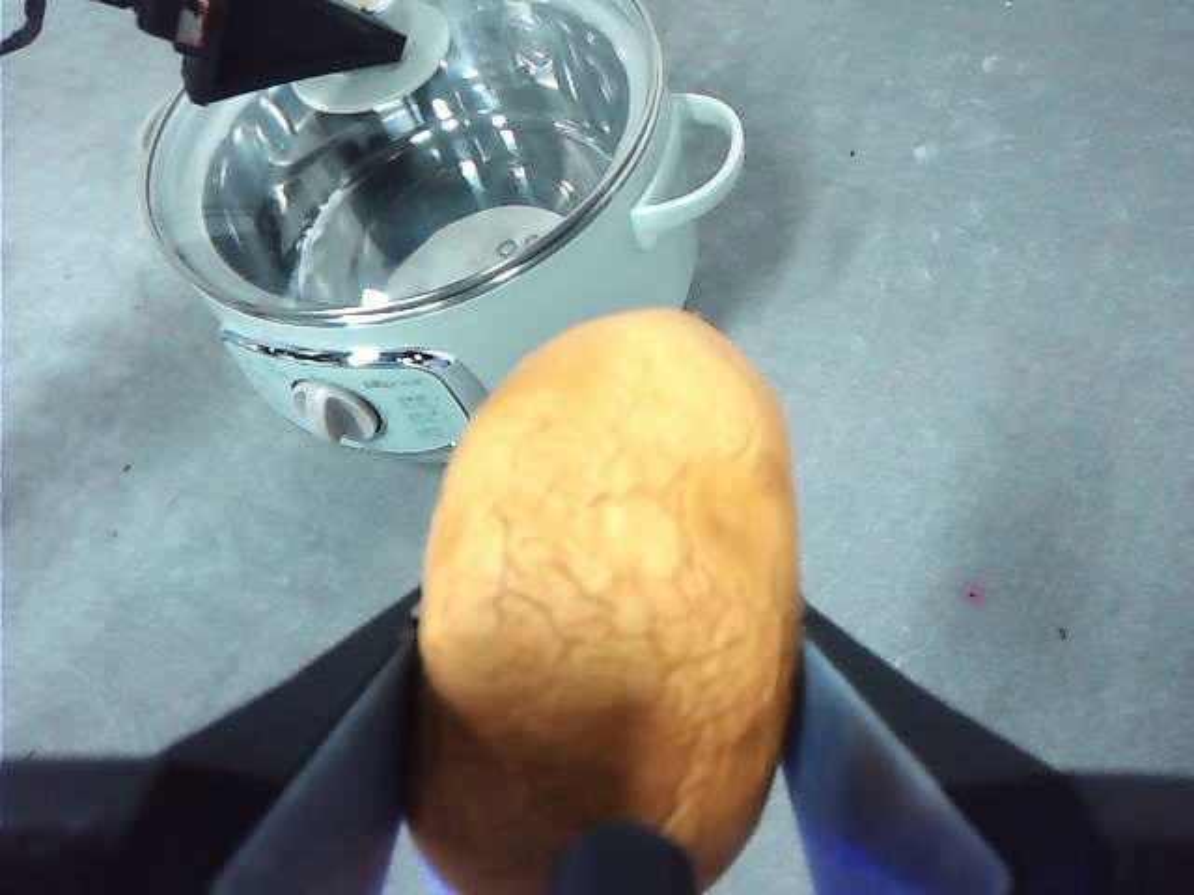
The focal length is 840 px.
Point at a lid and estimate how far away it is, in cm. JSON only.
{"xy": [301, 213], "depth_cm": 44.9}
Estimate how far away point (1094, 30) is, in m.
0.513
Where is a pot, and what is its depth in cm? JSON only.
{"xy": [383, 234], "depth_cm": 48.4}
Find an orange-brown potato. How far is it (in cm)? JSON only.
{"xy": [610, 623], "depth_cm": 9.0}
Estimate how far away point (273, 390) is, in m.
0.389
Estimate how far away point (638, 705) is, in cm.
9.0
